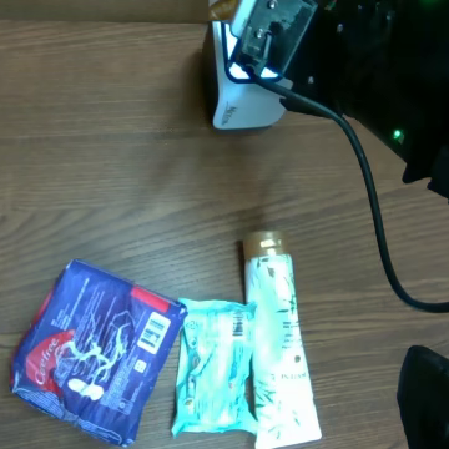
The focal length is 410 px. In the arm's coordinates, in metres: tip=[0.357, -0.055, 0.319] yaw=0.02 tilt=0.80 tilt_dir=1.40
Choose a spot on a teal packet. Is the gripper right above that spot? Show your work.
Teal packet: at (212, 410)
Spot straight below the gripper: (118, 364)
Offset right in the picture ≈ 0.091 m
Offset up in the picture ≈ -0.041 m
Picture right, in the arm's axes = (cos(yaw), sin(yaw)) = (cos(0.02), sin(0.02)) = (1.000, 0.020)
Picture up, in the arm's axes = (-sin(yaw), cos(yaw)) = (-0.020, 1.000)
Move = offset right * picture right + offset up * picture up = 0.091 * (1.000, 0.020) + (-0.041) * (-0.020, 1.000) = (0.092, -0.039) m
New position = tip + move = (0.357, -0.055) + (0.092, -0.039) = (0.449, -0.094) m
Length of the move = sqrt(0.092^2 + (-0.039)^2) = 0.100 m
Lined up (within 0.02 m)? 0.100 >= 0.02, so no
